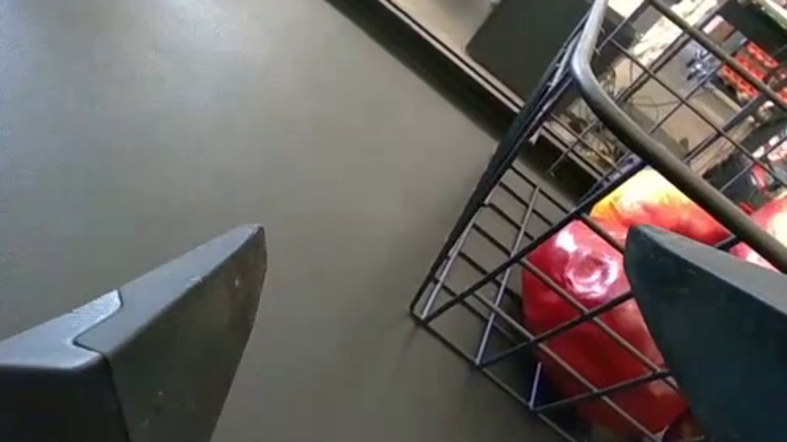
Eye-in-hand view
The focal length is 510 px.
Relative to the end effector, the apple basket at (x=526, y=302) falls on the right.
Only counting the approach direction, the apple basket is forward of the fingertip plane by 9 cm.
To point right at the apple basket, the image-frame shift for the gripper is down.
